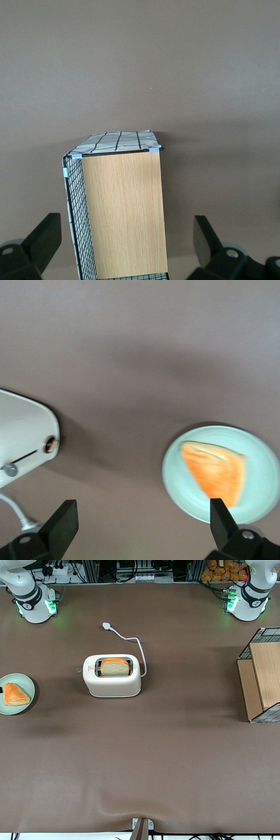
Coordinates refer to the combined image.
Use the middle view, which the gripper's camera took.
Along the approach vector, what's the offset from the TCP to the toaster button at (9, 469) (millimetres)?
204
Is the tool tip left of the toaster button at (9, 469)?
no
